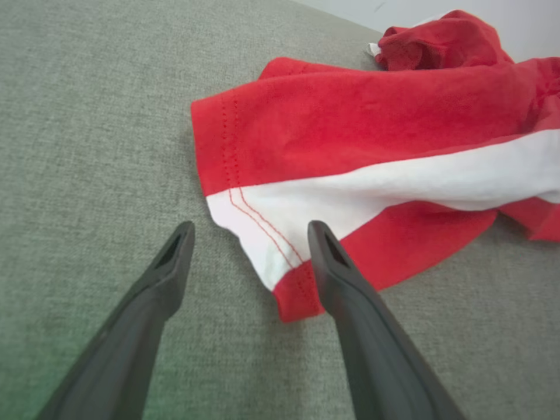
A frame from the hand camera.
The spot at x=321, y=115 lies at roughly 12.0 centimetres from the camera.
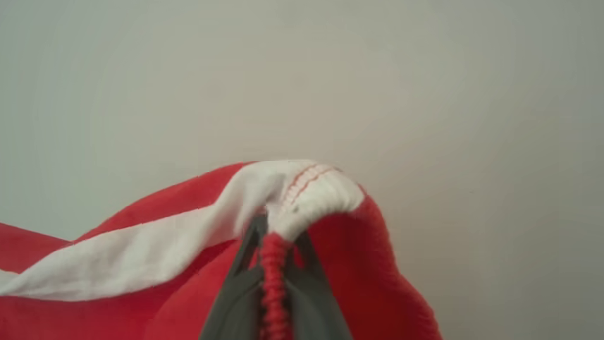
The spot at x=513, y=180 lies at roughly 30.7 centimetres from the camera.
